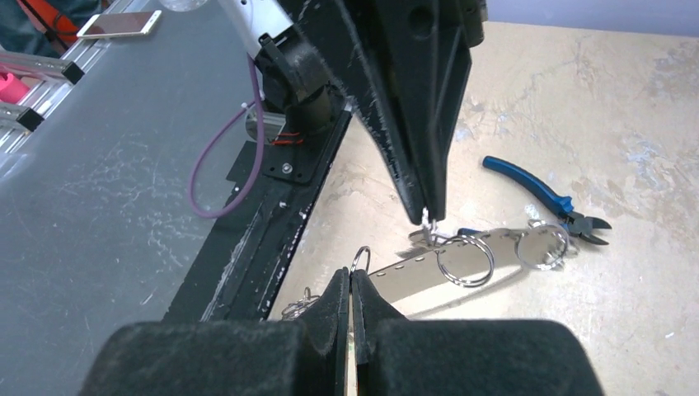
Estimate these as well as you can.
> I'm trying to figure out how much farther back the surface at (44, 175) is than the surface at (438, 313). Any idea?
0.167 metres.
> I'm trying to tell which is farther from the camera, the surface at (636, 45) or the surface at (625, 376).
The surface at (636, 45).
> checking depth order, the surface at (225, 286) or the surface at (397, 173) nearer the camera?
The surface at (397, 173).
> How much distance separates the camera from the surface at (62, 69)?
0.617 metres.
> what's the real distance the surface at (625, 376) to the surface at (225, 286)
0.402 metres.
